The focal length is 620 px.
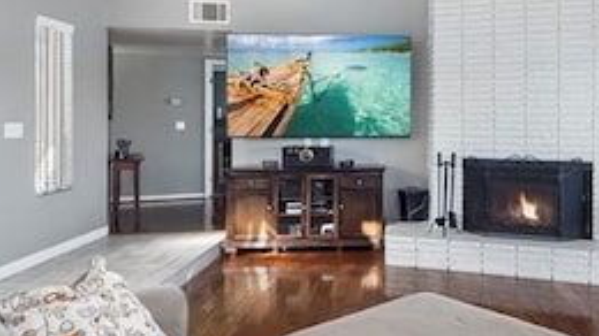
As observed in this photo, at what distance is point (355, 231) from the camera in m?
5.81

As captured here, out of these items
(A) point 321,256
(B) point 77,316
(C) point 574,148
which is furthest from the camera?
(A) point 321,256

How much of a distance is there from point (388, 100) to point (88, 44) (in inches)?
105

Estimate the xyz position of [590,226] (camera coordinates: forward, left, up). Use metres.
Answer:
(4.56, -2.31, -0.48)

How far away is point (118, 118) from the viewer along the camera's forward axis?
30.0 ft

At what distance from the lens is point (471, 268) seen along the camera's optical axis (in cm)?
485

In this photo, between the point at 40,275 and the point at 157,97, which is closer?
the point at 40,275

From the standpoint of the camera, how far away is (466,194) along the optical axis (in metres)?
5.11

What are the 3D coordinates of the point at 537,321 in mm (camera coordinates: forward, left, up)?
(3633, -1465, -942)

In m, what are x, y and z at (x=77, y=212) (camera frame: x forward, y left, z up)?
(5.78, 1.76, -0.34)

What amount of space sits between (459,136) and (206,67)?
4853 mm

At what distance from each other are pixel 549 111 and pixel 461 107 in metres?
0.76

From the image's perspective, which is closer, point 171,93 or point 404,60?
point 404,60

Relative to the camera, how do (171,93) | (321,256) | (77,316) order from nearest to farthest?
(77,316), (321,256), (171,93)

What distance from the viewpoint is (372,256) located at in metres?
5.57

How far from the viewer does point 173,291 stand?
2.28 metres

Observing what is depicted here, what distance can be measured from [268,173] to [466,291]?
224cm

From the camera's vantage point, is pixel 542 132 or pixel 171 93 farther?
pixel 171 93

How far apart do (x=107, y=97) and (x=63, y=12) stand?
960mm

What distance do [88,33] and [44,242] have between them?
183 cm

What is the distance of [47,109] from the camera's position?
210 inches

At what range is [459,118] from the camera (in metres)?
5.16

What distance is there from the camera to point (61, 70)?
18.1ft
